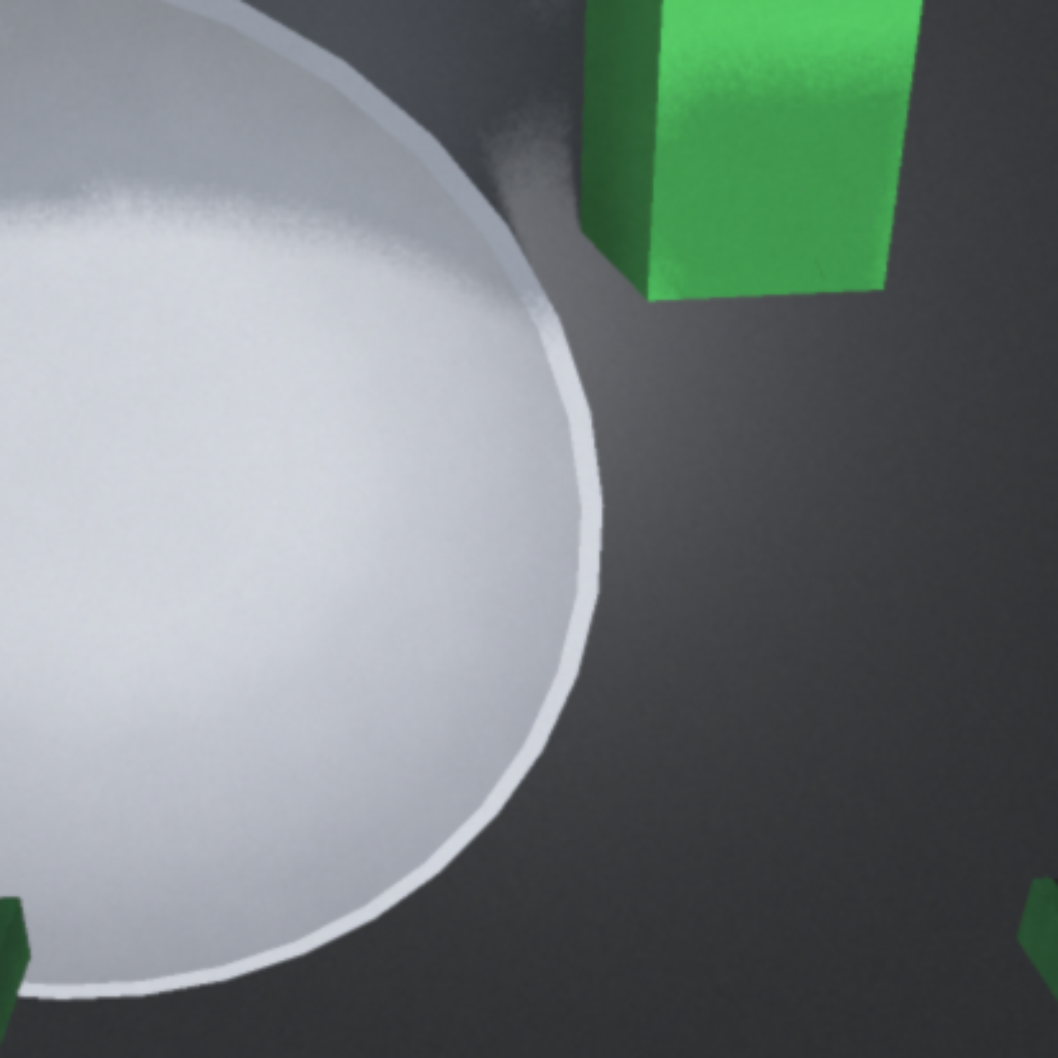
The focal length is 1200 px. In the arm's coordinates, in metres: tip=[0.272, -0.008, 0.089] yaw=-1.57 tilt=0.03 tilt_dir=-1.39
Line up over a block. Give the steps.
Block: at (749, 98)
Spot straight below the gripper: (422, 409)
Offset right in the image ≈ 0.037 m
Offset up in the image ≈ 0.050 m
Image right, in the arm's axes = (cos(yaw), sin(yaw)) = (cos(-1.57), sin(-1.57)) = (0.001, -1.000)
Image up, in the arm's axes = (-sin(yaw), cos(yaw)) = (1.000, 0.001)
Move = offset right * image right + offset up * image up = 0.037 * (0.001, -1.000) + 0.050 * (1.000, 0.001) = (0.050, -0.037) m
Target = tip + move = (0.272, -0.008) + (0.050, -0.037) = (0.322, -0.045) m
Length of the move = sqrt(0.050^2 + (-0.037)^2) = 0.062 m
Lined up already (within 0.02 m)? 0.062 >= 0.02, so no
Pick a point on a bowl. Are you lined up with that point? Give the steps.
Bowl: at (55, 462)
Spot straight below the gripper: (422, 409)
Offset right in the image ≈ -0.063 m
Offset up in the image ≈ -0.012 m
Image right, in the arm's axes = (cos(yaw), sin(yaw)) = (cos(-1.57), sin(-1.57)) = (0.001, -1.000)
Image up, in the arm's axes = (-sin(yaw), cos(yaw)) = (1.000, 0.001)
Move = offset right * image right + offset up * image up = -0.063 * (0.001, -1.000) + (-0.012) * (1.000, 0.001) = (-0.012, 0.063) m
Target = tip + move = (0.272, -0.008) + (-0.012, 0.063) = (0.260, 0.055) m
Length of the move = sqrt((-0.012)^2 + 0.063^2) = 0.064 m
Lined up (within 0.02 m)? 0.064 >= 0.02, so no
